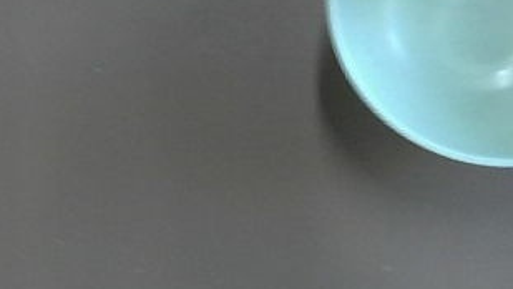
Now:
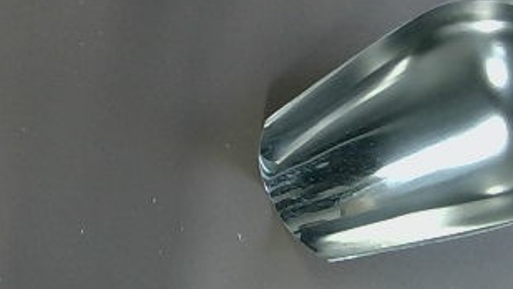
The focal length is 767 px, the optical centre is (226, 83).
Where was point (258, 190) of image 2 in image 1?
out of view
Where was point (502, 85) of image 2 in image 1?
out of view
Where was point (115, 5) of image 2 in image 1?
out of view
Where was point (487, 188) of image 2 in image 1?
out of view
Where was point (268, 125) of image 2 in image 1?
out of view
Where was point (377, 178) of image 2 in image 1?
out of view
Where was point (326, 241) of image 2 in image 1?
out of view
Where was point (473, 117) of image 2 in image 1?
out of view
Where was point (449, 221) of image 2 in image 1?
out of view
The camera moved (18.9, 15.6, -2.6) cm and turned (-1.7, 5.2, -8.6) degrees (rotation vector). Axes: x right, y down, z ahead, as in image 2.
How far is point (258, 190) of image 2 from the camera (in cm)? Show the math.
Same point in image 1: out of view, so can't triangulate
Estimated depth: about 36.4 cm
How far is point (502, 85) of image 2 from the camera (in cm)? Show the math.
Same point in image 1: out of view, so can't triangulate
Estimated depth: about 33.6 cm
